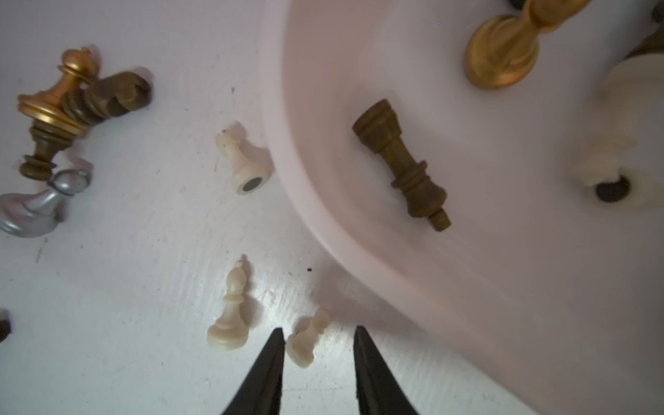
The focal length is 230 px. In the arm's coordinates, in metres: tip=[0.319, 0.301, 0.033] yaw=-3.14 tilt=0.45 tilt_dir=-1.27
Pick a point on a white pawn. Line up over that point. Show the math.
White pawn: at (305, 341)
Spot straight below the gripper: (329, 308)
Offset right in the image ≈ -0.012 m
Offset up in the image ≈ -0.017 m
Image right, in the arm's axes = (cos(yaw), sin(yaw)) = (cos(-3.14), sin(-3.14)) = (-1.000, -0.002)
Image up, in the arm's axes = (-sin(yaw), cos(yaw)) = (0.002, -1.000)
Move = offset right × image right + offset up × image up = -0.012 × (-1.000, -0.002) + (-0.017) × (0.002, -1.000) = (0.012, 0.017) m
Goal = tip + move = (0.319, 0.301) + (0.012, 0.017) = (0.331, 0.318) m
Length of the move = √(0.012² + 0.017²) = 0.021 m
Lined up before the move (within 0.02 m)? 0.021 ≥ 0.02, so no
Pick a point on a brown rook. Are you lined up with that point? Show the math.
Brown rook: at (398, 162)
Spot straight below the gripper: (329, 308)
Offset right in the image ≈ 0.030 m
Offset up in the image ≈ 0.069 m
Image right, in the arm's axes = (cos(yaw), sin(yaw)) = (cos(-3.14), sin(-3.14)) = (-1.000, -0.002)
Image up, in the arm's axes = (-sin(yaw), cos(yaw)) = (0.002, -1.000)
Move = offset right × image right + offset up × image up = 0.030 × (-1.000, -0.002) + 0.069 × (0.002, -1.000) = (-0.030, -0.069) m
Goal = tip + move = (0.319, 0.301) + (-0.030, -0.069) = (0.289, 0.232) m
Length of the move = √((-0.030)² + (-0.069)²) = 0.075 m
Lined up (within 0.02 m)? 0.075 ≥ 0.02, so no
